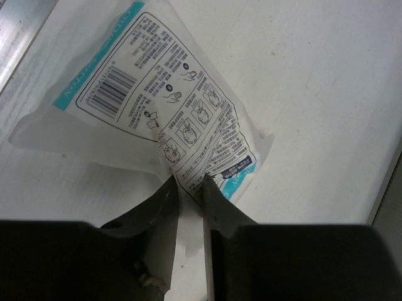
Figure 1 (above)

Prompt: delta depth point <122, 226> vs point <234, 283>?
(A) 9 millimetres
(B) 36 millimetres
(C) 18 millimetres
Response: (B)

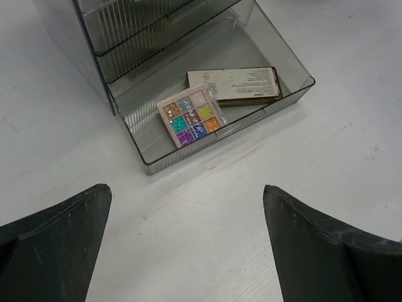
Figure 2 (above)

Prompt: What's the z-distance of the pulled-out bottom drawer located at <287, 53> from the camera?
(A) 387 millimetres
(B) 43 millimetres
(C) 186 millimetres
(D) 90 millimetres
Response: (A)

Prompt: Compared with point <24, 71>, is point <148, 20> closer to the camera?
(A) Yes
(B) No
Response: (A)

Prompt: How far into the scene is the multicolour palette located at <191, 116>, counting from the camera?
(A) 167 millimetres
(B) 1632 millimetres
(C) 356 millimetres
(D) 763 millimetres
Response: (C)

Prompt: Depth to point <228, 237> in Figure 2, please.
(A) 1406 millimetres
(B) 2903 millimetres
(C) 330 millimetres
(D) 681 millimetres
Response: (C)

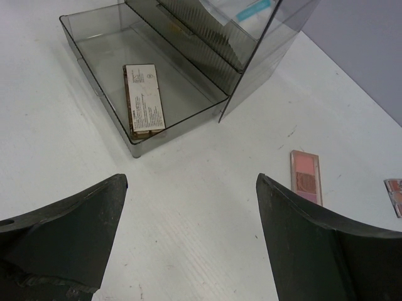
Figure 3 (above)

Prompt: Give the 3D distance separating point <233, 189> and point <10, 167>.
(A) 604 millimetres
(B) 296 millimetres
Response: (B)

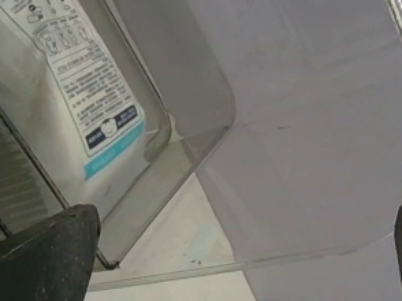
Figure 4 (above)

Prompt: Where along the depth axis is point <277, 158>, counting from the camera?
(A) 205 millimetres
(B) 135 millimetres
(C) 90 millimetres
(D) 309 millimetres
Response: (D)

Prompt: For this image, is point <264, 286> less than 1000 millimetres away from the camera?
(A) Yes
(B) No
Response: (A)

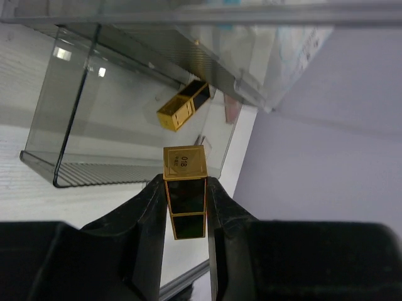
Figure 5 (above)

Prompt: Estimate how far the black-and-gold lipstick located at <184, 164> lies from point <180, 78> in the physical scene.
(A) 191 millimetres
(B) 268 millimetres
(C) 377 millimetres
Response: (B)

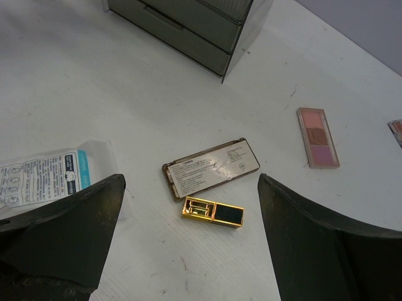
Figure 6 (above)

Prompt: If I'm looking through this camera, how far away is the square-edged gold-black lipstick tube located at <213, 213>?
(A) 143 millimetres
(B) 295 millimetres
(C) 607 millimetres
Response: (B)

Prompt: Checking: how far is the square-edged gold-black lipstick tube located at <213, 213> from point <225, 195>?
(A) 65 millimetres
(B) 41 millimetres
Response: (B)

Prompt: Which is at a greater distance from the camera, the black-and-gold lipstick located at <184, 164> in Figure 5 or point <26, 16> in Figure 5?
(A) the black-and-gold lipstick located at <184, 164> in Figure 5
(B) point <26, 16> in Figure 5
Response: (B)

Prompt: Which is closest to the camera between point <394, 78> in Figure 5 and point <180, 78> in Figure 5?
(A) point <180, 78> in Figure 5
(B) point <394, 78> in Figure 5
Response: (A)

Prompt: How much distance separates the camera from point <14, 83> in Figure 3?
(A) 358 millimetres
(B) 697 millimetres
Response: (A)

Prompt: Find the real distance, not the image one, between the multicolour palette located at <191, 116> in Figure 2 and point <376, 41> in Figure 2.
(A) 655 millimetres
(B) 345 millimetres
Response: (B)

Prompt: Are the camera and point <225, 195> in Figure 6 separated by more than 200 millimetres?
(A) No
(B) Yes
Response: (B)

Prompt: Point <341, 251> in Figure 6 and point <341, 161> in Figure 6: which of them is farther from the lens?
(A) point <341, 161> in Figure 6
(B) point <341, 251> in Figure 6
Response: (A)

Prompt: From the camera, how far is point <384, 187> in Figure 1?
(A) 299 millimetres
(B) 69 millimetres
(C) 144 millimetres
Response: (A)

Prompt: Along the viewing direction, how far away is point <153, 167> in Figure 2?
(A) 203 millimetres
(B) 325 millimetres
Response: (B)

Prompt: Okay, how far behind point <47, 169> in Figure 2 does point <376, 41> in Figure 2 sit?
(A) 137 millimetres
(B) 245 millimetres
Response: (A)

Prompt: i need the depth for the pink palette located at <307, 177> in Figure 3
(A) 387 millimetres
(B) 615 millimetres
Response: (A)

